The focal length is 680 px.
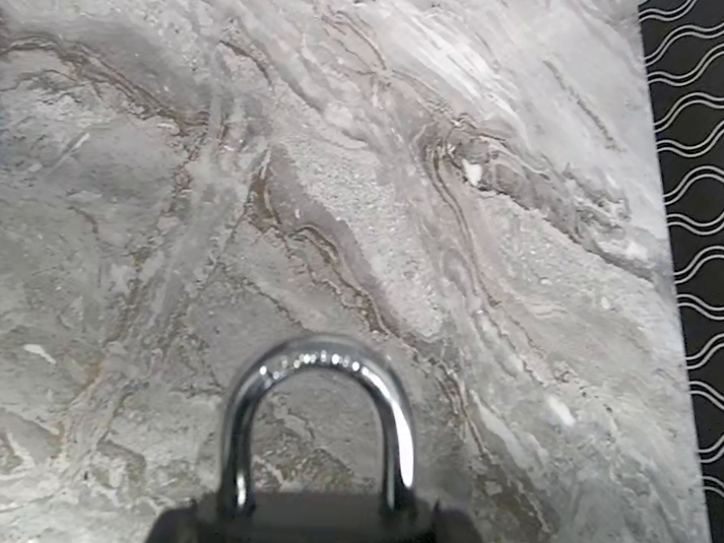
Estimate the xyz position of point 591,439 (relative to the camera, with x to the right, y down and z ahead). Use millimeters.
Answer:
(173, 114, 558)

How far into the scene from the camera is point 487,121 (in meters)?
0.539

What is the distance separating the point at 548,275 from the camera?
0.558 metres

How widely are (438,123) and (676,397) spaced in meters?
0.341

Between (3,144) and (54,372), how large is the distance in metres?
0.099

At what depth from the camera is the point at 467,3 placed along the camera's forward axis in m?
0.547

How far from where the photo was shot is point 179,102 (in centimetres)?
35.9

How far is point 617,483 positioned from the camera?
1.872ft

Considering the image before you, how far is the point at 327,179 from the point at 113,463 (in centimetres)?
19.4

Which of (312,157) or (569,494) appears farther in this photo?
(569,494)

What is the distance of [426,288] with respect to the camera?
46.4 cm

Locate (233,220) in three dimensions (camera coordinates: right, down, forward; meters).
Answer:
(-0.072, -0.029, 0.371)

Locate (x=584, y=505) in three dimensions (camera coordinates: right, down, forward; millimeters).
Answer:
(159, 153, 537)

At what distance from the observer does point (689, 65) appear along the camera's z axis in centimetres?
76.9

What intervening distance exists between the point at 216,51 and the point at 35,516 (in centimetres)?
23.6

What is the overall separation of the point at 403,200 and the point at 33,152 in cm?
24.0

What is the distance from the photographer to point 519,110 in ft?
1.873

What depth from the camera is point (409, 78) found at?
0.485 meters

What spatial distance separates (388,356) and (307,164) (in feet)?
0.398
